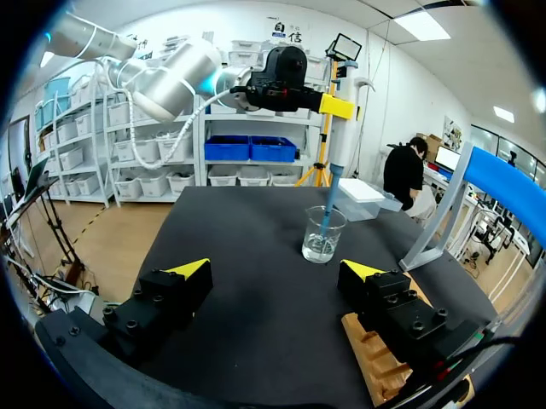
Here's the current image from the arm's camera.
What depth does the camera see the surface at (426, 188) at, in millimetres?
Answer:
1232
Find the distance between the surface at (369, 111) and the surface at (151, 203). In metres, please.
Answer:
3.114
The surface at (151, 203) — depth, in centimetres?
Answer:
178.1
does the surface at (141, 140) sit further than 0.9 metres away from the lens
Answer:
yes
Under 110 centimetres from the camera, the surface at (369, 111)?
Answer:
no
